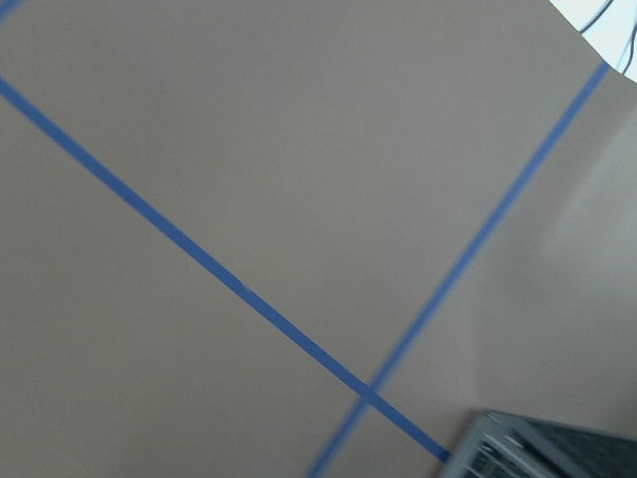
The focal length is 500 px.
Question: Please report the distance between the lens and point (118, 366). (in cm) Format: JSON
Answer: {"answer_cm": 37.6}

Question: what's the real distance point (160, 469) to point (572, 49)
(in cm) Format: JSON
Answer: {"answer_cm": 50.6}

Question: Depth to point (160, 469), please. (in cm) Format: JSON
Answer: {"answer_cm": 37.4}

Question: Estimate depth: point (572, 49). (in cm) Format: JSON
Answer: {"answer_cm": 45.7}

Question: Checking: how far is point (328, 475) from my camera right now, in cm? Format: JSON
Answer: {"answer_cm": 39.1}

